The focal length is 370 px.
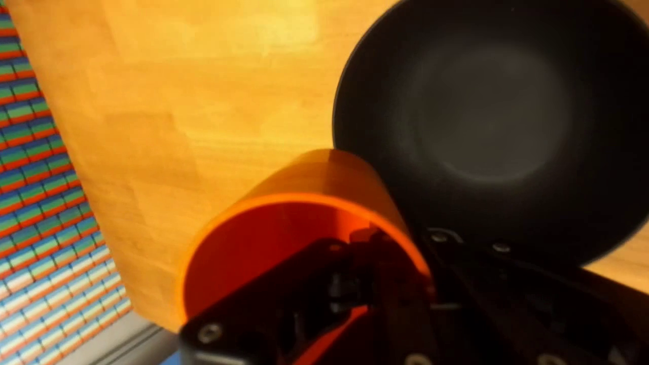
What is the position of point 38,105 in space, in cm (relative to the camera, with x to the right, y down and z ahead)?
(-45.2, -12.3, 58.5)

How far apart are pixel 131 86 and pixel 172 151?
9.2 centimetres

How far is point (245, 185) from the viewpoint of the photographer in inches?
16.70

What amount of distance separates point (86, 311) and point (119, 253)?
5.10 inches

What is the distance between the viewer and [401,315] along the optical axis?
3.25 inches

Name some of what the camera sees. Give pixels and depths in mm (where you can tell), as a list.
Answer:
- bowl (487, 111): 254 mm
- cup (330, 175)

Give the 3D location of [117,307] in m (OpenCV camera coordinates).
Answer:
(-0.419, 0.249, 0.748)

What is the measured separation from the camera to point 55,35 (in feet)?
1.63

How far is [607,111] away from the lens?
0.20 metres

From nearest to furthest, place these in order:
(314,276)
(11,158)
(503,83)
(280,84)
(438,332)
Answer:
(438,332) < (314,276) < (503,83) < (280,84) < (11,158)

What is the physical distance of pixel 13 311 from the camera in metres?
0.61

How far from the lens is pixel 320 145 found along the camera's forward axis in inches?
13.42

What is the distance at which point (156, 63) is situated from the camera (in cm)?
41.6

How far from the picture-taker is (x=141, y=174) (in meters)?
0.53

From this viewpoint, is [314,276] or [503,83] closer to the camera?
[314,276]

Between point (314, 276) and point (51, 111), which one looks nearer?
point (314, 276)

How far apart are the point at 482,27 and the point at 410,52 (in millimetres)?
45

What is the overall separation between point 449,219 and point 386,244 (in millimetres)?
163
